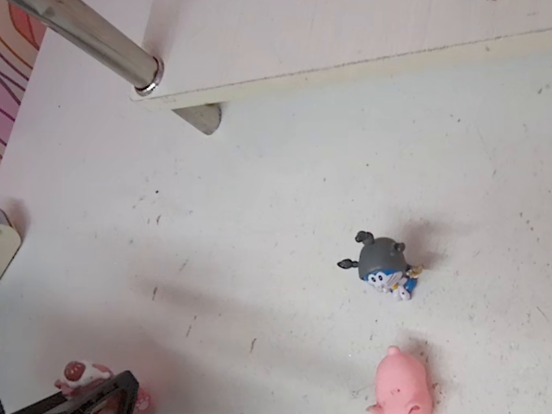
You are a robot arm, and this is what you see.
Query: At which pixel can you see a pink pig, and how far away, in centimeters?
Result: column 403, row 398, 29.3 centimeters
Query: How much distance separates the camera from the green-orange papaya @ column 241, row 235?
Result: There isn't a green-orange papaya in this view.
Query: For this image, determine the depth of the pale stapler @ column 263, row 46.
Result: I'd need a view that shows the pale stapler, and this one doesn't.
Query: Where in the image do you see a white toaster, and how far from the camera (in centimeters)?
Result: I'd need a view that shows the white toaster, and this one doesn't.
